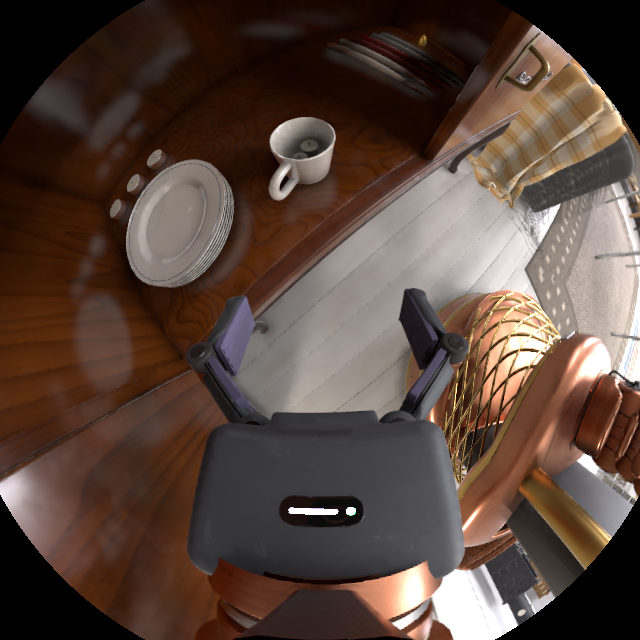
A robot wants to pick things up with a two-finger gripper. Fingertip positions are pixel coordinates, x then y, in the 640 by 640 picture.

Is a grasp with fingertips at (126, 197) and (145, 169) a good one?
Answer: Yes

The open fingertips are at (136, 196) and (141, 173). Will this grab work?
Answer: Yes

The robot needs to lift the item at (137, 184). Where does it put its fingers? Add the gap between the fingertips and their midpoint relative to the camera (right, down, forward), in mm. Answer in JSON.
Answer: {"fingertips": [[129, 199], [145, 172]], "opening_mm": 59, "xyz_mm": [-337, -248, 251]}

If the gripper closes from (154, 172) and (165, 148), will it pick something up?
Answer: Yes

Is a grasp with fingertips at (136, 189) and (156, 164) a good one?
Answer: No

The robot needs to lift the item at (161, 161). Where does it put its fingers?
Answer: [[148, 173], [168, 148]]

